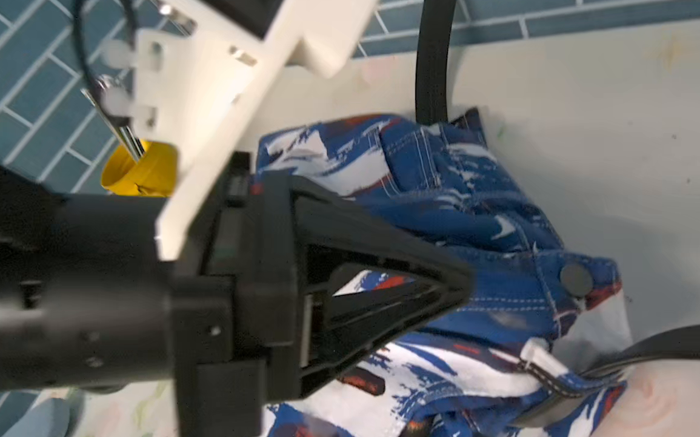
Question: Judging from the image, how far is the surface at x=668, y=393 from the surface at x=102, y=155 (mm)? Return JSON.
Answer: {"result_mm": 782}

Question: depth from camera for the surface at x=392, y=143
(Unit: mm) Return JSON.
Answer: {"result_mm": 305}

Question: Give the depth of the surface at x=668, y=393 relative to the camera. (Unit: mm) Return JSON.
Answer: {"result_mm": 211}

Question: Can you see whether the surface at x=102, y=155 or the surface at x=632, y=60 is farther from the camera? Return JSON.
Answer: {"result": "surface at x=102, y=155"}

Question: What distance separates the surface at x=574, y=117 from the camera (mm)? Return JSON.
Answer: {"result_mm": 332}

